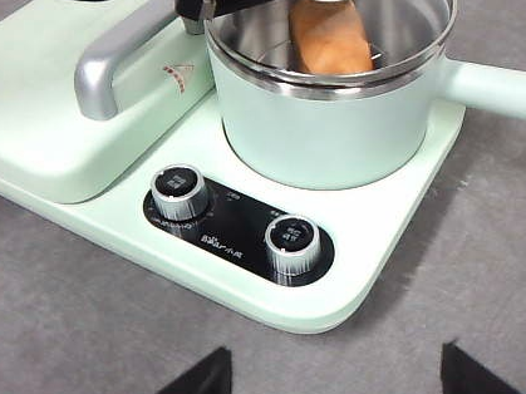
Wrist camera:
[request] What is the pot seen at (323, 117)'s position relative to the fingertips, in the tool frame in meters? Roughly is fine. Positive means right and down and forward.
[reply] -0.01, -0.01, 0.23
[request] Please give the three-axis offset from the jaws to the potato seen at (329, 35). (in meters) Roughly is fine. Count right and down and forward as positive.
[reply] 0.00, -0.06, 0.27
